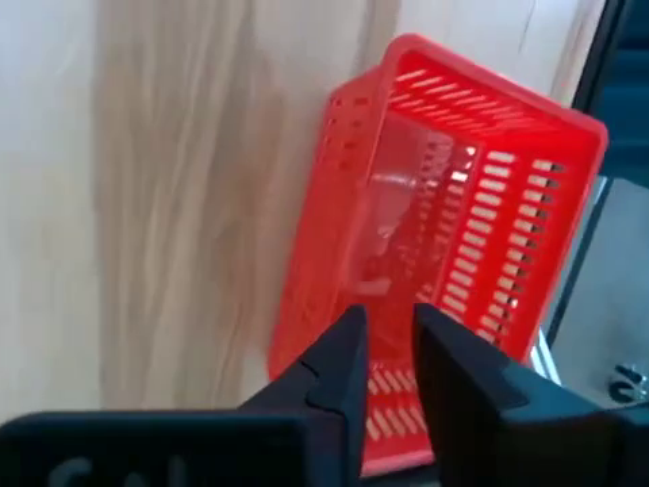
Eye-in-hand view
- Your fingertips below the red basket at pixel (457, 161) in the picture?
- Yes.
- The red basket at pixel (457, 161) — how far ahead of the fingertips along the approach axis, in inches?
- Roughly 4.7 inches ahead of the tips.
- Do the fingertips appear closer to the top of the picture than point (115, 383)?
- Yes.
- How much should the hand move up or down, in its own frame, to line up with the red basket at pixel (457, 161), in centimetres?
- You'd move 2.2 centimetres up.
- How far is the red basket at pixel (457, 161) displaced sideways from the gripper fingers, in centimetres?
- About 4.3 centimetres right, I think.
